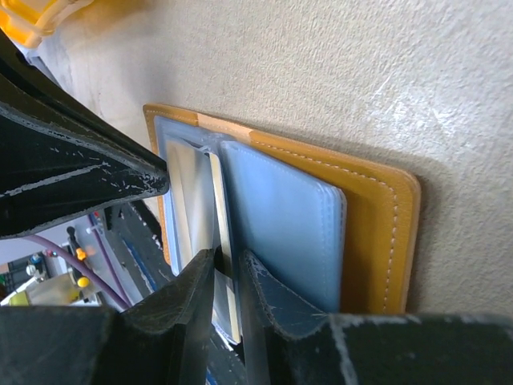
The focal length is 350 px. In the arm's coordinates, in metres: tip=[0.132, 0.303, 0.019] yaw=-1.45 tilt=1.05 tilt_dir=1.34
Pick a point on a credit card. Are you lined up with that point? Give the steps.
Credit card: at (220, 212)
Going straight down, the gripper lands at: (224, 259)
Offset right in the image ≈ -0.003 m
Offset up in the image ≈ 0.022 m
Image right, in the arm's axes = (cos(yaw), sin(yaw)) = (cos(-1.45), sin(-1.45)) = (0.121, -0.993)
Image up, in the arm's axes = (-sin(yaw), cos(yaw)) = (0.993, 0.121)
Move = offset right × image right + offset up × image up = -0.003 × (0.121, -0.993) + 0.022 × (0.993, 0.121) = (0.021, 0.006) m
New position = tip + move = (0.132, 0.303) + (0.021, 0.006) = (0.153, 0.309) m
Length of the move = √(0.021² + 0.006²) = 0.022 m
Lined up (within 0.02 m)? 0.022 ≥ 0.02, so no
